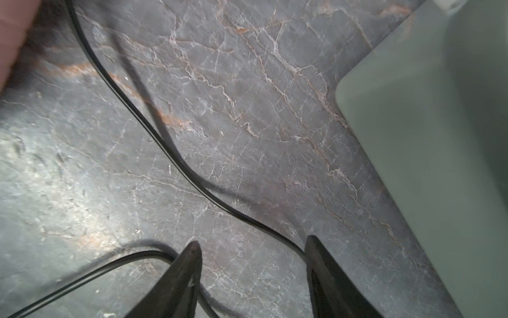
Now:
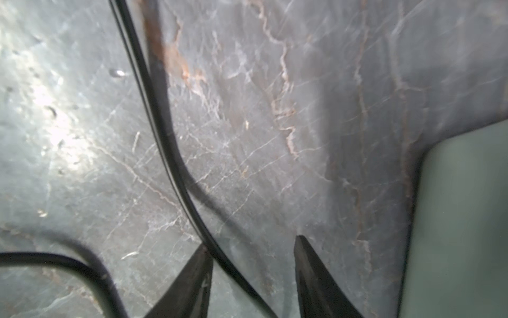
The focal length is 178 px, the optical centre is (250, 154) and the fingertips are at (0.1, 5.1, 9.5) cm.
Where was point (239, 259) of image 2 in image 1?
[257, 217]
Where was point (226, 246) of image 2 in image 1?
[244, 210]
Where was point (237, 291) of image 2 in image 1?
[267, 241]
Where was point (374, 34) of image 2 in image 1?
[265, 56]
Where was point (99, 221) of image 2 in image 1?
[166, 224]
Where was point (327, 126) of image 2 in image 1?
[266, 111]
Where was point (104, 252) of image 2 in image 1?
[175, 243]
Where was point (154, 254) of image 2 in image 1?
[203, 233]
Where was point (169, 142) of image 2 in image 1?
[181, 163]
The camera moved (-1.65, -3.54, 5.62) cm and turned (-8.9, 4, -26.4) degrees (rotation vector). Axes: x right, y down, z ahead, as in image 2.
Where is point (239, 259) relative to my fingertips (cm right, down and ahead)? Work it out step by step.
In image 1: (257, 217)
Lens distortion: small
Without the rotation = (257, 217) rotated by (8.9, -4, 26.4) degrees = (223, 182)
Shift in y = 182 - 259 = -77 px
Pixels from centre = 182 - 154 = 28 px
Depth = (focal length * move down - pixels from centre * move ahead) / shift = (178 * (-3.54) - 28 * 5.62) / (-77) = (-630.12 - 157.36) / (-77) = -787.48 / (-77) = 10.2 cm
Right of the camera ≈ -0.6 cm
Down from the camera ≈ 5.7 cm
From the fingertips = (right, down, depth) - fingertips = (-0.6, 5.7, 10.2) - (0.1, 5.1, 9.5) = (-0.7, 0.6, 0.7) cm
Would closing now pinch that exact spot? yes
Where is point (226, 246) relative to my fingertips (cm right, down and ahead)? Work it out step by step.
In image 1: (244, 210)
Lens distortion: small
Without the rotation = (244, 210) rotated by (8.9, -4, 26.4) degrees = (215, 171)
Shift in y = 171 - 246 = -75 px
Pixels from centre = 171 - 154 = 17 px
Depth = (focal length * move down - pixels from centre * move ahead) / shift = (178 * (-3.54) - 17 * 5.62) / (-75) = (-630.12 - 95.54) / (-75) = -725.66 / (-75) = 9.7 cm
Right of the camera ≈ -1.3 cm
Down from the camera ≈ 4.7 cm
From the fingertips = (right, down, depth) - fingertips = (-1.3, 4.7, 9.7) - (0.1, 5.1, 9.5) = (-1.4, -0.4, 0.2) cm
Would closing now pinch that exact spot? yes
